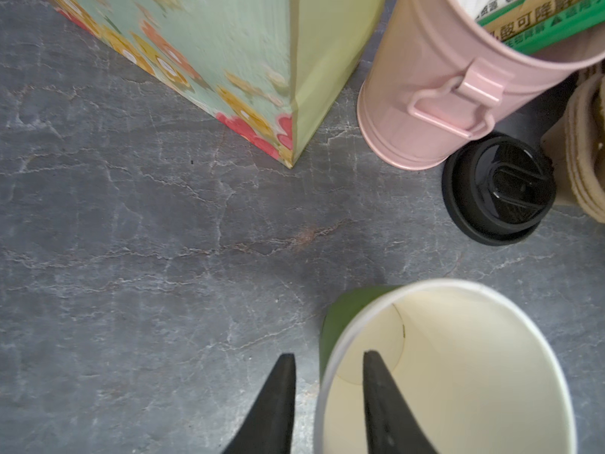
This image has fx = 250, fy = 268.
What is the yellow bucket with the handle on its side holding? The bucket is pink; it holds packets.
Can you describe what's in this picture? A gripper reaches over a cup on a cracked-looking grey surface, with a floral-patterned item, a pink bucket holding packets, and a black lid nearby.
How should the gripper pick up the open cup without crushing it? Grip the rim gently.
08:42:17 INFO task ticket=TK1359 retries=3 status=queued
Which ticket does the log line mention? The log line mentions ticket TK1359.
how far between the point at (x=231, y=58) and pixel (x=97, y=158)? about 147 mm
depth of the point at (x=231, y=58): about 108 mm
